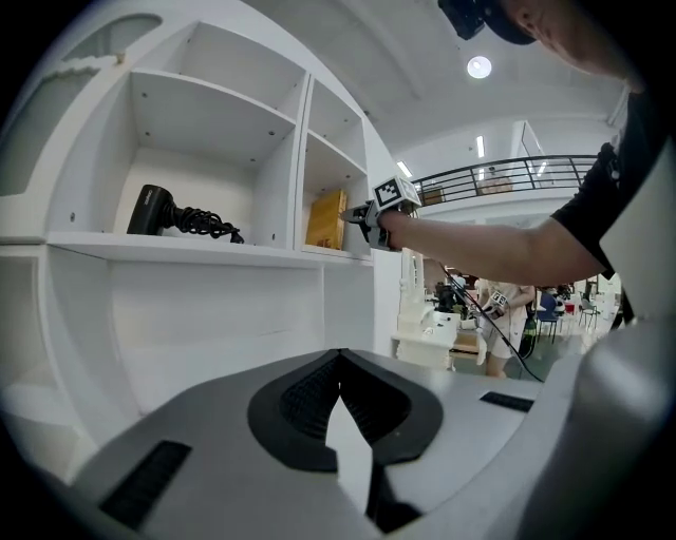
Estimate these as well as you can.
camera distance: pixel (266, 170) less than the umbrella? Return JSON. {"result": null}
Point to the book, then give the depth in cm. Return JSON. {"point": [329, 218], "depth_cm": 54}
